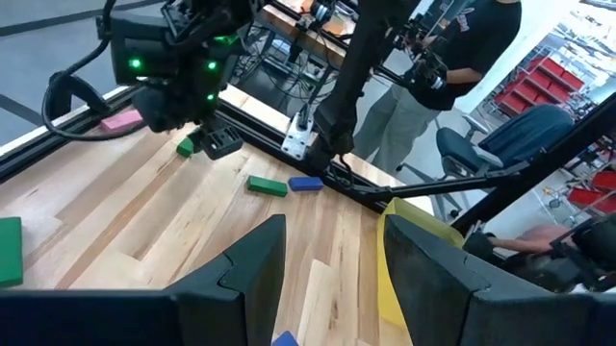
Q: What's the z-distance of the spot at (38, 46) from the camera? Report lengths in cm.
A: 180.3 centimeters
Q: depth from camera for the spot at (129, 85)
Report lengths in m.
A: 0.357 meters
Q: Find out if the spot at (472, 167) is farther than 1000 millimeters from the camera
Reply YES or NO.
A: YES
